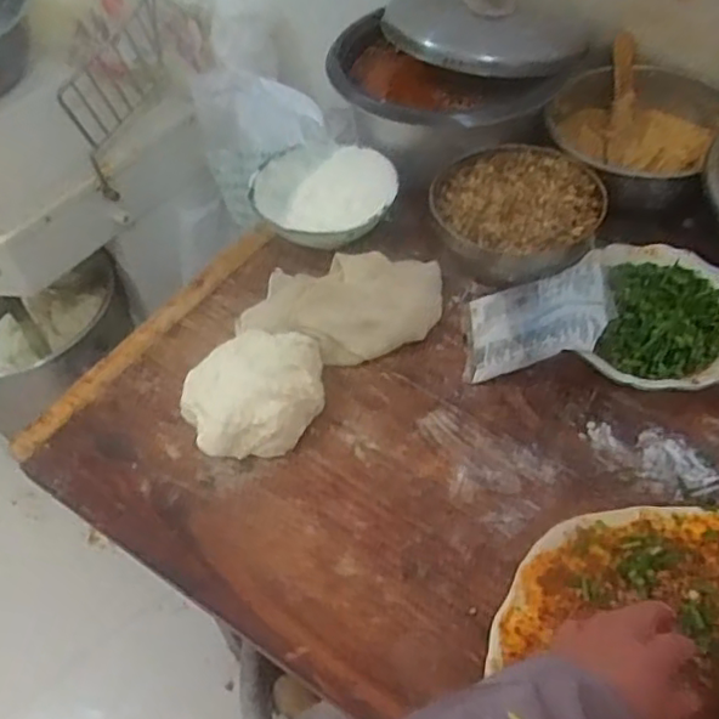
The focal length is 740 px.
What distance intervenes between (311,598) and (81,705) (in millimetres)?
850

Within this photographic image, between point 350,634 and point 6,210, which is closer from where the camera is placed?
point 350,634

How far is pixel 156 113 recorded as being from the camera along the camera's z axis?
1241mm

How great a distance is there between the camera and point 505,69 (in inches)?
30.94

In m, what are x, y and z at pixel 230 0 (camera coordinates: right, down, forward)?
(-0.220, -0.611, 1.265)

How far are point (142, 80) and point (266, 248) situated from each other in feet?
1.59

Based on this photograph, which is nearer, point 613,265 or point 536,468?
point 536,468

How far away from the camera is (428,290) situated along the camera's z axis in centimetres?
77.4

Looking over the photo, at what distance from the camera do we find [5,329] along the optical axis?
4.506 feet

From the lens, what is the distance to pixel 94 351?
1303 mm

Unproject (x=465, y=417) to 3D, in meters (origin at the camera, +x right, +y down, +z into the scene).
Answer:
(0.102, 0.055, 0.715)

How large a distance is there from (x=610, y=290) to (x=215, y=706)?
97.7 centimetres

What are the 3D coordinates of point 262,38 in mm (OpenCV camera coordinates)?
(-162, -540, 1251)

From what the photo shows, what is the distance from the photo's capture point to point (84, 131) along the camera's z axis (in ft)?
3.72

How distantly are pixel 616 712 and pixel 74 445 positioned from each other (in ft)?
1.76

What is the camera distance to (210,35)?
123.8 centimetres

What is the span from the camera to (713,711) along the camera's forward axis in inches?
20.68

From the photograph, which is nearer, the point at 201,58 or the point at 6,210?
the point at 6,210

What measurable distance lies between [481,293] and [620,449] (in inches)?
9.10

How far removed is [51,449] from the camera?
2.372ft

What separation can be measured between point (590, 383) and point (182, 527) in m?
0.41

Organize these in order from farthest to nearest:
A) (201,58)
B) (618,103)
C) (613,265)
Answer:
(201,58), (618,103), (613,265)

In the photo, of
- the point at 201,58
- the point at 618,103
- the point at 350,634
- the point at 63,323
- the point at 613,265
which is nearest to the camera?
the point at 350,634
